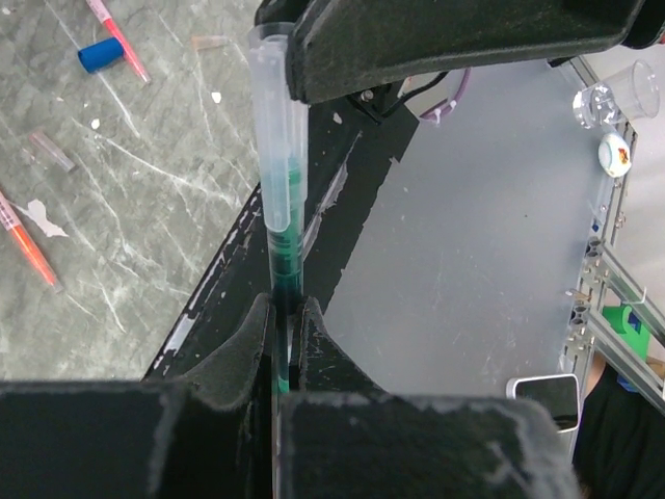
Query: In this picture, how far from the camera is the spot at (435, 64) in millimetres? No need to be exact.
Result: about 95 millimetres
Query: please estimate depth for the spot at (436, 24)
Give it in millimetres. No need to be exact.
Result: about 90 millimetres
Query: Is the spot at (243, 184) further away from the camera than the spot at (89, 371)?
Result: yep
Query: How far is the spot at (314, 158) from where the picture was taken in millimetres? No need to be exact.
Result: about 446 millimetres
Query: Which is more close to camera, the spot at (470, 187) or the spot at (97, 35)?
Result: the spot at (97, 35)
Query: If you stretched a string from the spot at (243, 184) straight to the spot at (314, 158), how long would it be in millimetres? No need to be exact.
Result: about 83 millimetres
